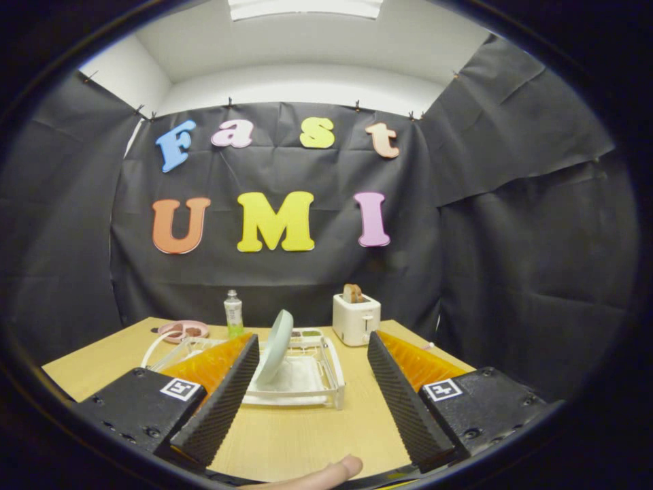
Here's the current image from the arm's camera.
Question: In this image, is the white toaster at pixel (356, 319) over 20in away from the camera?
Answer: Yes.

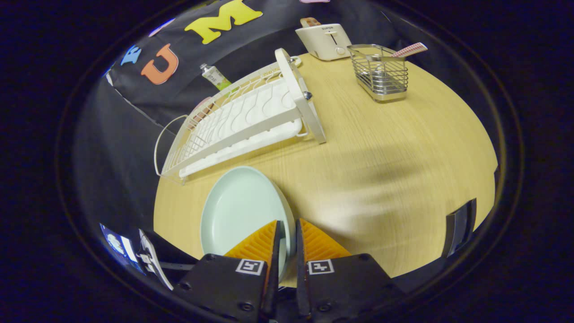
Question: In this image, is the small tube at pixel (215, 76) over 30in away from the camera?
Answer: No.

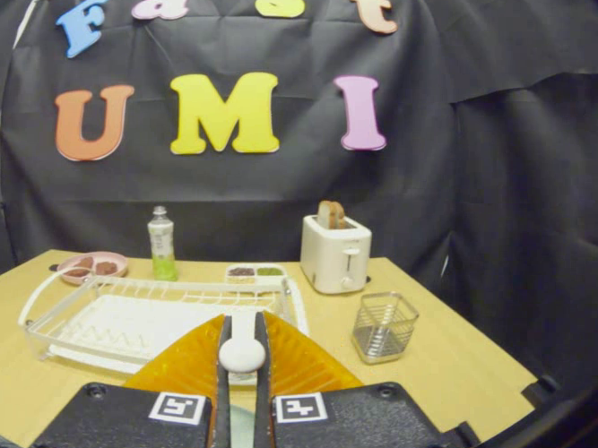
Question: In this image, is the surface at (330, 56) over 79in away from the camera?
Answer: No.

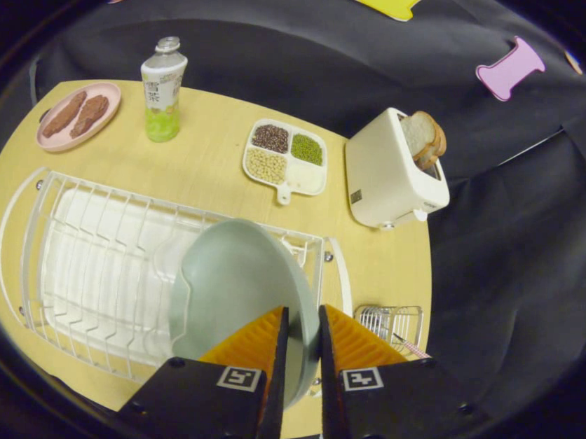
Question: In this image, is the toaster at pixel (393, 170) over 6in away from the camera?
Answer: Yes.

